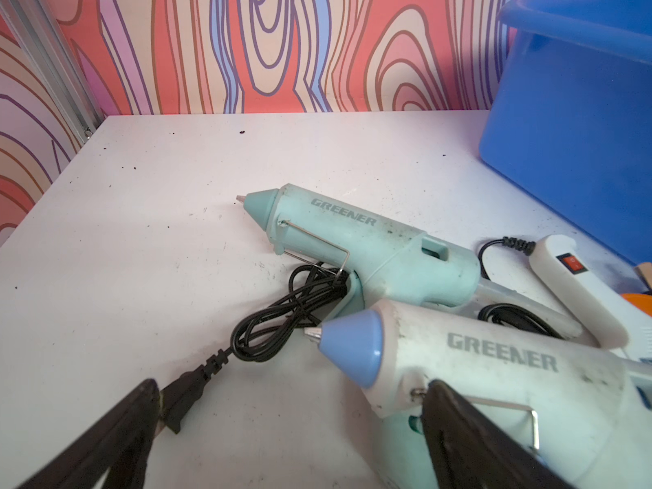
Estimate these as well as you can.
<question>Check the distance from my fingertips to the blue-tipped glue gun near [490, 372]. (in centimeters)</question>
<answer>7.6 cm</answer>
